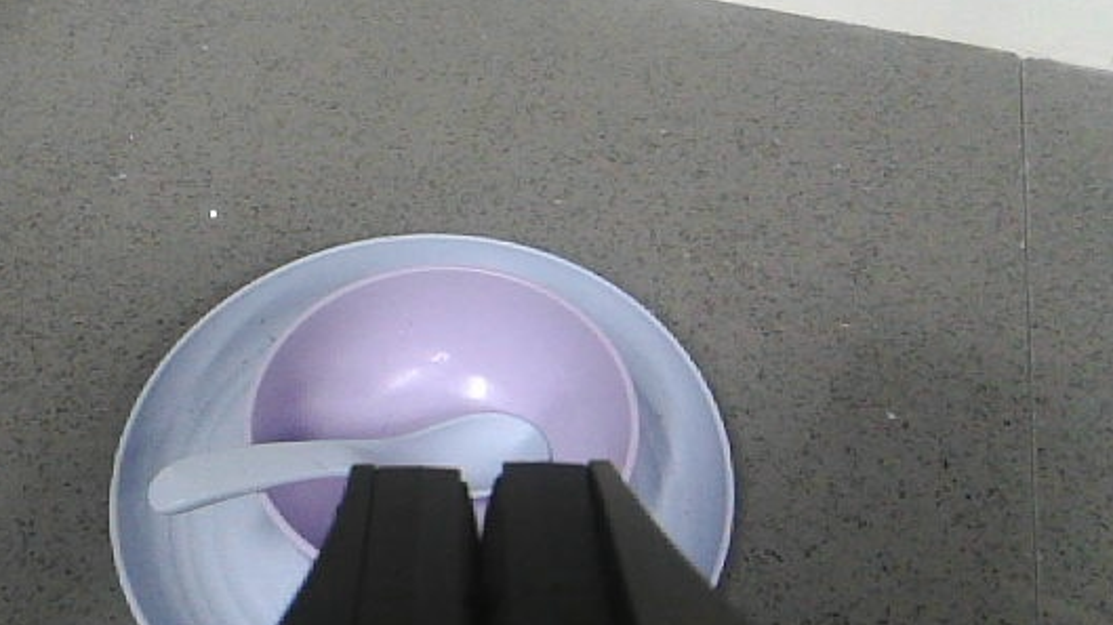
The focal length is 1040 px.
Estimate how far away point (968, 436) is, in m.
0.419
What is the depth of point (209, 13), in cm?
63.5
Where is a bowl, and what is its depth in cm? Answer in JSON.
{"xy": [407, 350], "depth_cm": 40.9}
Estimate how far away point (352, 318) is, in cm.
39.4
